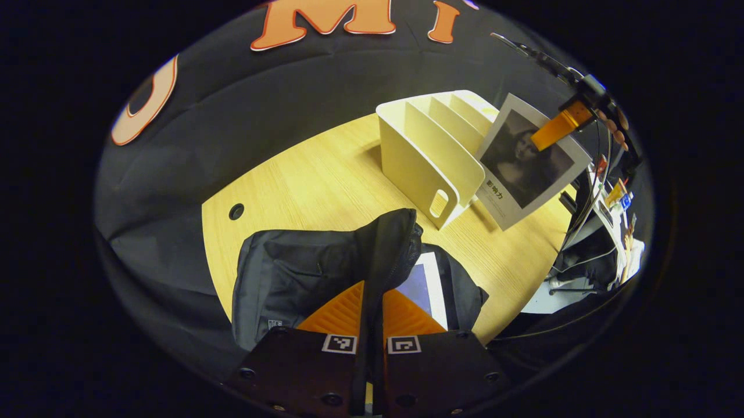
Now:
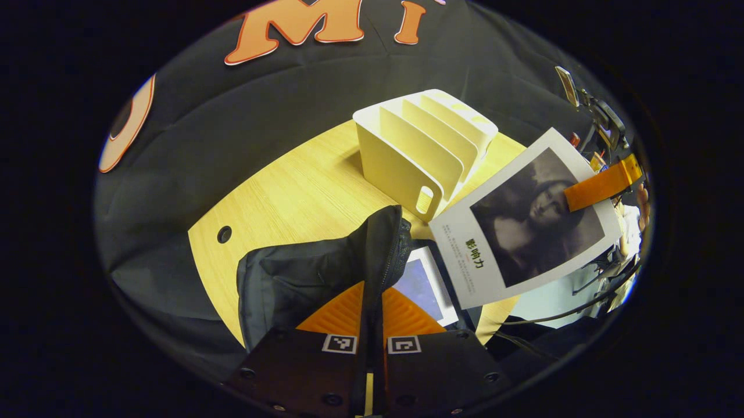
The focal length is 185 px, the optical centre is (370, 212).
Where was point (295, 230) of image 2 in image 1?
[305, 216]
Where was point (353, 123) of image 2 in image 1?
[376, 117]
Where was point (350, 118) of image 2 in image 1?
[373, 111]
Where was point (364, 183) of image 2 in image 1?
[381, 178]
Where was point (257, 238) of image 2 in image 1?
[267, 219]
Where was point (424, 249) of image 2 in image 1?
[431, 254]
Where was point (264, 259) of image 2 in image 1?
[269, 241]
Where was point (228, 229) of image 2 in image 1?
[240, 206]
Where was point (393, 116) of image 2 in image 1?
[419, 114]
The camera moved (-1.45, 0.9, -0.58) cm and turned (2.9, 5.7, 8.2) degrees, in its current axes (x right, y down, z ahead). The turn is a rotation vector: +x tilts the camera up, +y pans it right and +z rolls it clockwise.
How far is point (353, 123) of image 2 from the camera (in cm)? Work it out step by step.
Match in image 1: (376, 117)
Lens distortion: too large to triangulate
Depth by eye ≈ 61.1 cm
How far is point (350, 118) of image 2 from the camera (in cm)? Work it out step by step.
Match in image 1: (373, 111)
Lens distortion: too large to triangulate
Depth by eye ≈ 60.6 cm
